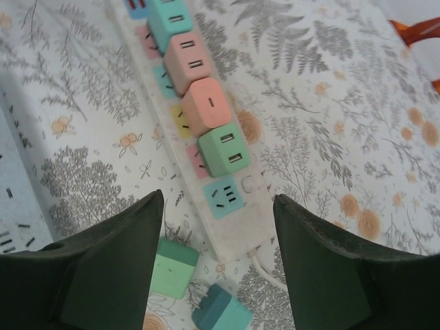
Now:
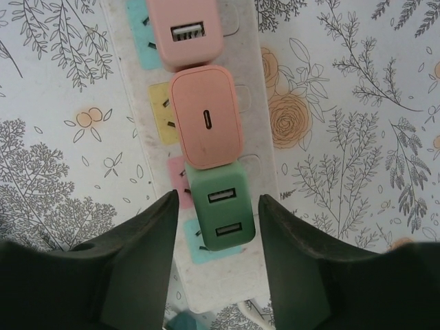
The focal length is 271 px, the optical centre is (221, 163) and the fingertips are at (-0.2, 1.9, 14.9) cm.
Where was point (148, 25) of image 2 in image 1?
[164, 77]
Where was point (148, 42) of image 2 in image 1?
[165, 86]
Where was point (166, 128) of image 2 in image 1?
[182, 129]
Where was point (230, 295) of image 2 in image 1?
[246, 242]
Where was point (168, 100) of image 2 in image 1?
[181, 113]
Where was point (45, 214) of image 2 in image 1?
[101, 213]
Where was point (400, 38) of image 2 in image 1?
[292, 77]
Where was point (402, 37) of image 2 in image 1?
[292, 76]
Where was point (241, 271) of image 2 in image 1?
[247, 221]
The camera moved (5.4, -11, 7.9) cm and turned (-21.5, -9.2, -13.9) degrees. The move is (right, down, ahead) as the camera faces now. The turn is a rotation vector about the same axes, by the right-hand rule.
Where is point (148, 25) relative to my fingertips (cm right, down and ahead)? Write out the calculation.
Match in image 1: (164, 77)
Lens distortion: small
Without the rotation = (164, 77) rotated by (21.5, 9.2, 13.9) degrees = (242, -63)
Shift in x = 242 - 148 = 94 px
Pixels from centre = 242 - 221 = 21 px
Depth = (focal length · move right - pixels from centre · move ahead) / shift = (271 · 5.4 - 21 · 7.9) / 94 = (1463.4 - 165.9) / 94 = 1297.5 / 94 = 13.8 cm
Right of the camera = (x - centre x) · depth / focal length = (148 - 221) · 13.8 / 271 = -3.7 cm
Down from the camera = (y - centre y) · depth / focal length = (25 - 163) · 13.8 / 271 = -7.0 cm
From the fingertips = (right, down, depth) - fingertips = (-3.7, -7.0, 13.8) - (-0.2, 1.9, 14.9) = (-3.5, -8.9, -1.1) cm
Between the fingers? no
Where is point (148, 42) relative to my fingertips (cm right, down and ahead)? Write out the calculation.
Match in image 1: (165, 86)
Lens distortion: small
Without the rotation = (165, 86) rotated by (21.5, 9.2, 13.9) degrees = (240, -49)
Shift in x = 240 - 148 = 92 px
Pixels from centre = 240 - 221 = 19 px
Depth = (focal length · move right - pixels from centre · move ahead) / shift = (271 · 5.4 - 19 · 7.9) / 92 = (1463.4 - 150.1) / 92 = 1313.3 / 92 = 14.3 cm
Right of the camera = (x - centre x) · depth / focal length = (148 - 221) · 14.3 / 271 = -3.9 cm
Down from the camera = (y - centre y) · depth / focal length = (42 - 163) · 14.3 / 271 = -6.4 cm
From the fingertips = (right, down, depth) - fingertips = (-3.9, -6.4, 14.3) - (-0.2, 1.9, 14.9) = (-3.7, -8.3, -0.6) cm
Between the fingers? no
